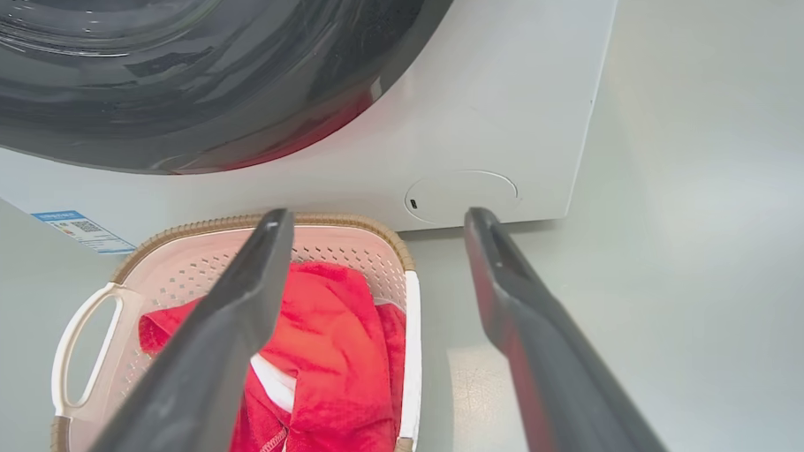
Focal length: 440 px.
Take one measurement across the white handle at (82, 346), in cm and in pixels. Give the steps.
True size: about 11.1 cm
Edge pixels: (55, 413), (109, 283)
Size in the image = sqrt((109 - 55)^2 + (413 - 283)^2) = 141 px
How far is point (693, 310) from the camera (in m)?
0.42
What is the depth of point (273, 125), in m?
0.31
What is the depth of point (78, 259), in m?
0.64
